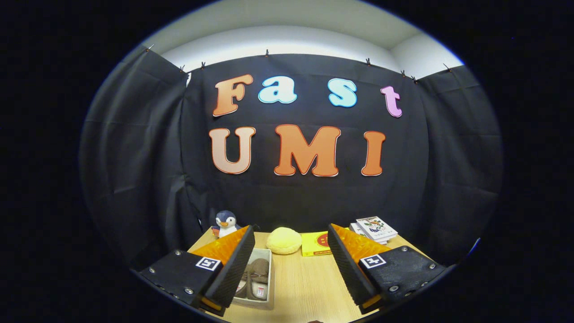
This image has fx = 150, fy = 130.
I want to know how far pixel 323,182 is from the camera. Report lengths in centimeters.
81.6cm
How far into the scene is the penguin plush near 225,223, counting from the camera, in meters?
0.581m
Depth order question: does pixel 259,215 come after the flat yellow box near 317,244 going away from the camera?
yep
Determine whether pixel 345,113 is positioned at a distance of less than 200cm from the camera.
yep
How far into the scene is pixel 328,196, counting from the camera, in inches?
32.5in
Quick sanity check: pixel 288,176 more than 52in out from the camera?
nope
